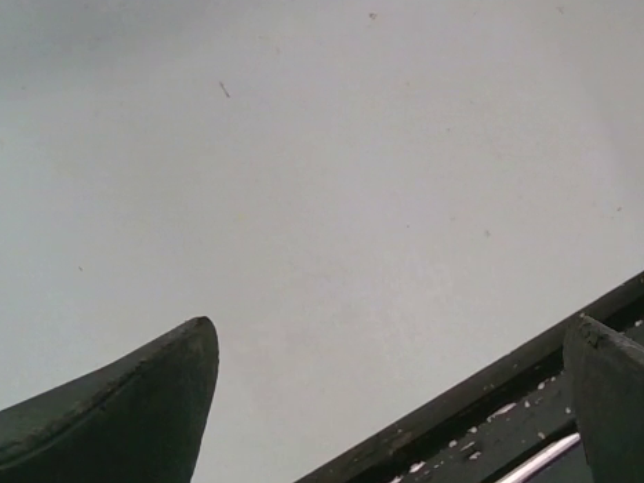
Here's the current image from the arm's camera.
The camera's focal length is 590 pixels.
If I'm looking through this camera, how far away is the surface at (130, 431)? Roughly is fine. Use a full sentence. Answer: The distance from the camera to the surface at (130, 431) comes out to 10 centimetres.
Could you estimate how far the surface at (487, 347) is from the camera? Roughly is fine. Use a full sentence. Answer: The depth of the surface at (487, 347) is 41 centimetres.
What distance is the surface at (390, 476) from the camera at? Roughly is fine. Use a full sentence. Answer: Measured from the camera, the surface at (390, 476) is 39 centimetres away.
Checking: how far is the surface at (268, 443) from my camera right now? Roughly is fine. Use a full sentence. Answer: The surface at (268, 443) lies at roughly 37 centimetres from the camera.
